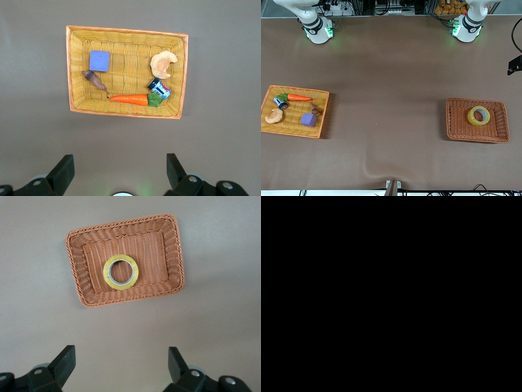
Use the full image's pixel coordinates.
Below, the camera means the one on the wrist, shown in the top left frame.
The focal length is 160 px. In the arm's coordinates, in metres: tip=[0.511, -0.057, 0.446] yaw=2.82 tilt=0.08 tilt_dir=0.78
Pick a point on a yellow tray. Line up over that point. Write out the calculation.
Yellow tray: at (126, 31)
Spot straight below the gripper: (131, 92)
Offset right in the picture: about -0.014 m
Offset up in the picture: about 0.206 m
Picture right, in the arm's axes = (cos(yaw), sin(yaw)) = (cos(2.82), sin(2.82)) = (-0.949, 0.316)
Picture up, in the arm's axes = (-sin(yaw), cos(yaw)) = (-0.316, -0.949)
Move = offset right * picture right + offset up * picture up = -0.014 * (-0.949, 0.316) + 0.206 * (-0.316, -0.949) = (-0.052, -0.200) m
Goal = tip + move = (0.511, -0.057) + (-0.052, -0.200) = (0.459, -0.257) m
Length of the move = sqrt((-0.052)^2 + (-0.200)^2) = 0.207 m
Lined up before the move (within 0.02 m)? 0.207 >= 0.02, so no
